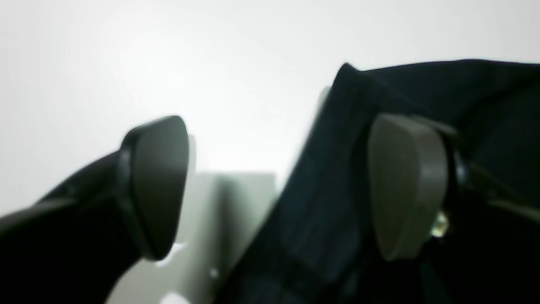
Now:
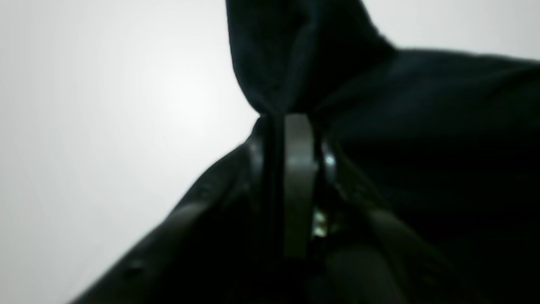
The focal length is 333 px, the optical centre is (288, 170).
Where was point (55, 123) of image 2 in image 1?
out of view
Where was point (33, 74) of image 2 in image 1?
out of view
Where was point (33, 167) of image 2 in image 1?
out of view
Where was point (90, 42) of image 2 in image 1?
out of view
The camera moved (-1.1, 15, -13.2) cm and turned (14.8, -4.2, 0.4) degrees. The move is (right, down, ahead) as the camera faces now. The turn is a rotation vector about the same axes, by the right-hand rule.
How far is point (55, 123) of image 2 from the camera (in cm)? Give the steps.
In image 1: out of view, so can't triangulate
Depth by eye ~ 22.9 cm
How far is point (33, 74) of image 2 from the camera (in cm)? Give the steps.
In image 1: out of view, so can't triangulate
Depth by eye ~ 24.6 cm
